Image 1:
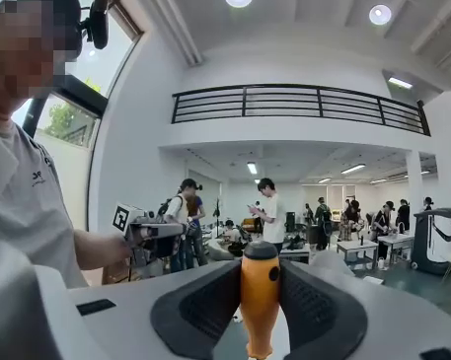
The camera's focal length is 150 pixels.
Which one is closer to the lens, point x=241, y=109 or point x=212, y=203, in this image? The nearer one is point x=241, y=109.
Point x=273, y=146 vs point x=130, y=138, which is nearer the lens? Point x=130, y=138, by the look of it.
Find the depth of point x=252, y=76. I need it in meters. Looks like 2.93 meters.
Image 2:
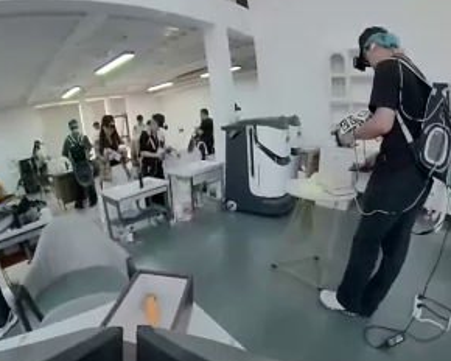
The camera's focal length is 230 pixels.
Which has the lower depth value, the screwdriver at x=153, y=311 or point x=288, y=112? Should be the screwdriver at x=153, y=311.
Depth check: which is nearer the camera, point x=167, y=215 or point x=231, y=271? Point x=231, y=271 is nearer the lens.
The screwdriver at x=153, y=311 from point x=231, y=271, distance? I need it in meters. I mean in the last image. That's roughly 1.47 meters.
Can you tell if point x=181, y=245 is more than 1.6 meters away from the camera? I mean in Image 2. yep
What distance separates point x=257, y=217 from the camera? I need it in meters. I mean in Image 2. Point x=257, y=217 sits about 2.84 meters away.
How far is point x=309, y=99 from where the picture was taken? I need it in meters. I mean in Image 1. Roughly 2.48 meters from the viewpoint.
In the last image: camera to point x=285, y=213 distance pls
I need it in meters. The camera is 2.91 meters from point x=285, y=213.
